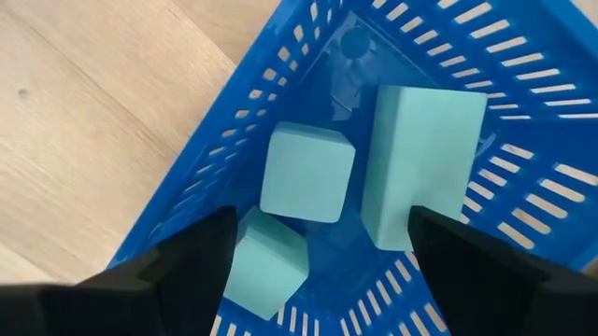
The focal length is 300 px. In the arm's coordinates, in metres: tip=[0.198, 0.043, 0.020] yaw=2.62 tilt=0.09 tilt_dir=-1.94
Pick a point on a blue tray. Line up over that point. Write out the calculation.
Blue tray: pixel (523, 89)
Where the gripper would land: (326, 211)
Offset right in the picture ≈ 0.071 m
Offset up in the picture ≈ 0.044 m
Picture right, in the arm's axes = (cos(yaw), sin(yaw)) = (cos(2.62), sin(2.62)) = (-0.867, 0.498)
Picture up, in the arm's axes = (-sin(yaw), cos(yaw)) = (-0.498, -0.867)
Move = offset right × picture right + offset up × picture up = 0.071 × (-0.867, 0.498) + 0.044 × (-0.498, -0.867) = (-0.083, -0.003) m
Target = tip + move = (0.198, 0.043) + (-0.083, -0.003) = (0.115, 0.040) m
Length of the move = √((-0.083)² + (-0.003)²) = 0.083 m
Lined up before the move (within 0.02 m)? 0.083 ≥ 0.02, so no
